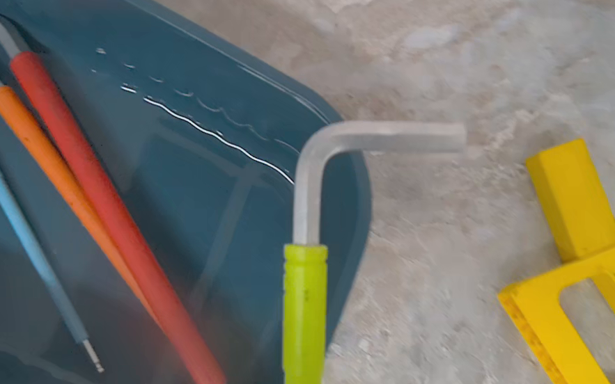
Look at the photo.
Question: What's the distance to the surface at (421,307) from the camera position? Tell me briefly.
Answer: Around 24.9 centimetres.

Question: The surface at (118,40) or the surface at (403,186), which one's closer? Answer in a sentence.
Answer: The surface at (118,40) sits closer.

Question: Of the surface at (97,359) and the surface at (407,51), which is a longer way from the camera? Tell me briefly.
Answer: The surface at (407,51), I'd say.

